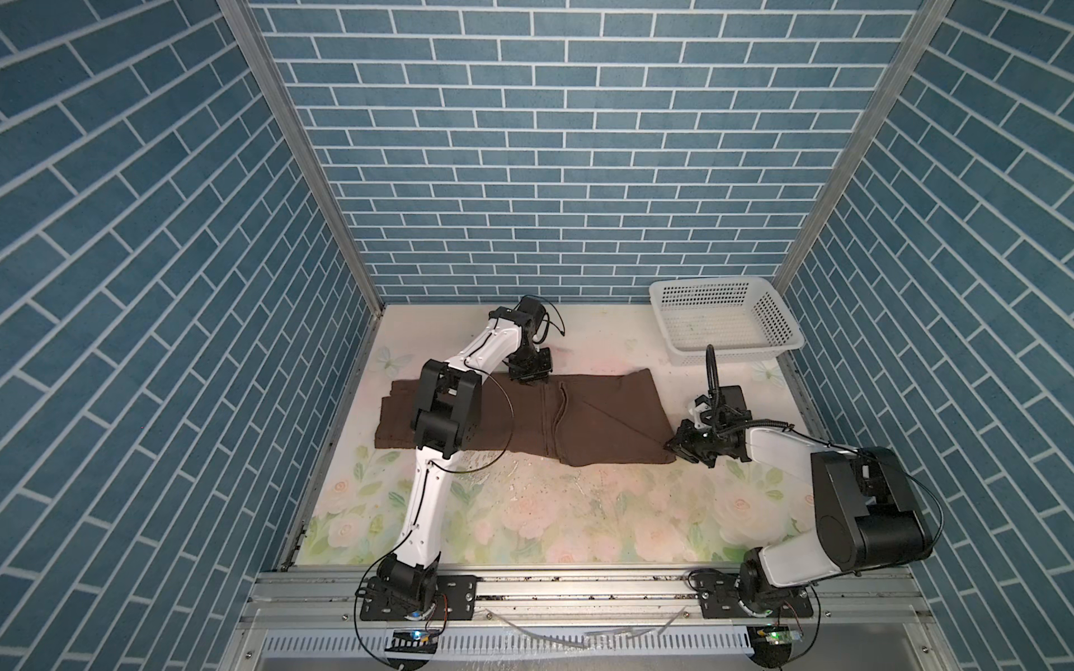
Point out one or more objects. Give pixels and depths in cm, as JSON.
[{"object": "white plastic perforated basket", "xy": [702, 321], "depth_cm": 119.9}]
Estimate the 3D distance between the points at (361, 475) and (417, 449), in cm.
36.5
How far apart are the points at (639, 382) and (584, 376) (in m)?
0.140
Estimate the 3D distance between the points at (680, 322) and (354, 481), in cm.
92.3
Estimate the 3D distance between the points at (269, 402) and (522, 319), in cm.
50.8
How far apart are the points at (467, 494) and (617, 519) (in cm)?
31.9
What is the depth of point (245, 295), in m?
0.739
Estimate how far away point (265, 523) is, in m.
0.796
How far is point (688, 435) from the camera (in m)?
0.851
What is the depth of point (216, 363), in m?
0.677
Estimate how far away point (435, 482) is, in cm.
63.2
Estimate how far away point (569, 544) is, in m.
0.823
